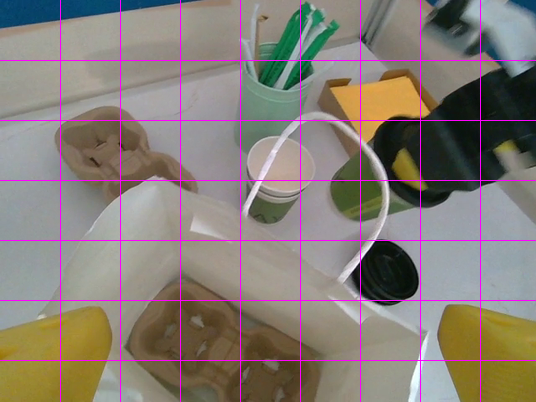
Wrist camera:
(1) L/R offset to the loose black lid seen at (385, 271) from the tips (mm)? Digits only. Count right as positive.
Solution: 169
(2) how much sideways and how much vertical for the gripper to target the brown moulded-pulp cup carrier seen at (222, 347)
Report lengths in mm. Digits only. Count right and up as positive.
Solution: (-56, -244)
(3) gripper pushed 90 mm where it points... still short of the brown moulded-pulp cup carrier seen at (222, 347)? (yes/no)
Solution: yes
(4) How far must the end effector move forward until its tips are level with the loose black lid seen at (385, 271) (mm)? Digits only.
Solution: 323
